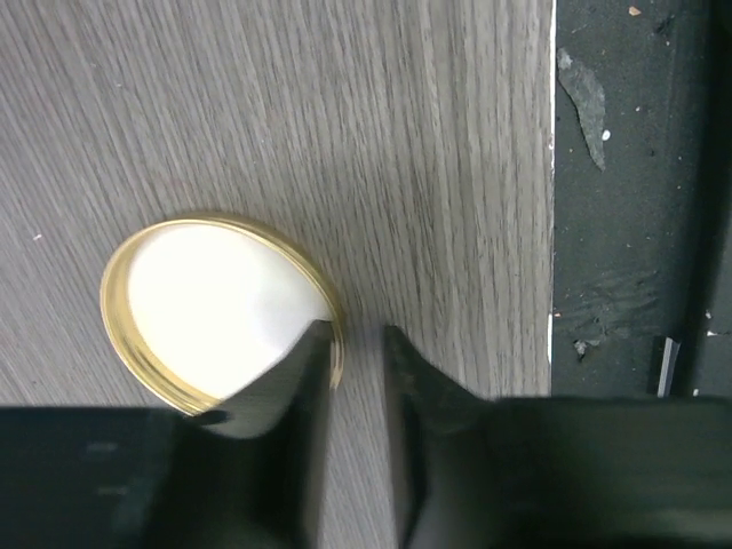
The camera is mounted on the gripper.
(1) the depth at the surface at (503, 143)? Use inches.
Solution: 4.7 inches
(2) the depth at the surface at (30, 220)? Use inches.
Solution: 6.2 inches
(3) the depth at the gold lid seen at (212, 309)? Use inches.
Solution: 6.3 inches
